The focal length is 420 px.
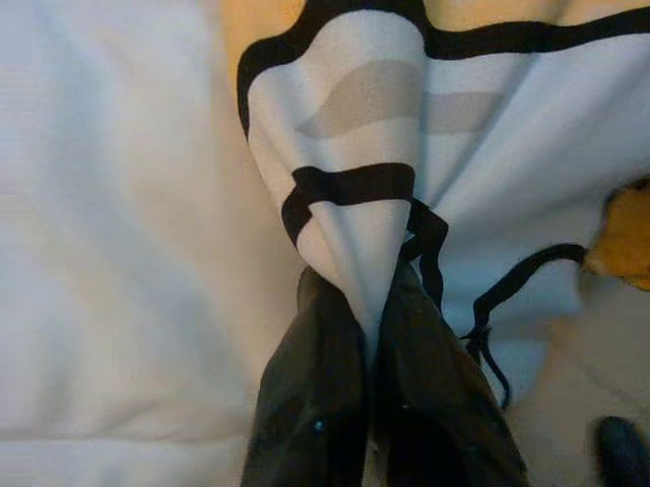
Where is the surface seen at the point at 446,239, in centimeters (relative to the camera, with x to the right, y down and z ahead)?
(2.7, -0.2, 9.7)

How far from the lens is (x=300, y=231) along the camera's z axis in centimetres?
7.5

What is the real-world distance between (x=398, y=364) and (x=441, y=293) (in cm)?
4.7

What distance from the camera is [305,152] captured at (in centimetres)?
7.6

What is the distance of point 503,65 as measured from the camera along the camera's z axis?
0.273 feet

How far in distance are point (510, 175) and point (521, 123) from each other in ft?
0.036

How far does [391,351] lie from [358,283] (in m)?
0.012

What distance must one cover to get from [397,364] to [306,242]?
0.026m

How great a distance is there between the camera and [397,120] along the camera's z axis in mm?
72

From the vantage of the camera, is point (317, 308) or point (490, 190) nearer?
point (317, 308)

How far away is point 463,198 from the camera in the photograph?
8.9 cm

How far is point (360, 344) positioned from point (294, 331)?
0.034ft

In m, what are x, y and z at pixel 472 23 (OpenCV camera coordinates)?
(0.029, -0.045, 0.083)

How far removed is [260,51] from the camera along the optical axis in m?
0.077

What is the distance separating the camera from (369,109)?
7.1 centimetres

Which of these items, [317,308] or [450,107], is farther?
[450,107]

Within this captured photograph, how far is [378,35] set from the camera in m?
0.069

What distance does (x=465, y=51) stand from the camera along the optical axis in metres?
0.084

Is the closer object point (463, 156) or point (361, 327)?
point (361, 327)

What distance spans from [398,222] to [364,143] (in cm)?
1.5

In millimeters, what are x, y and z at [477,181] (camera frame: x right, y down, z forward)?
(32, -14, 89)
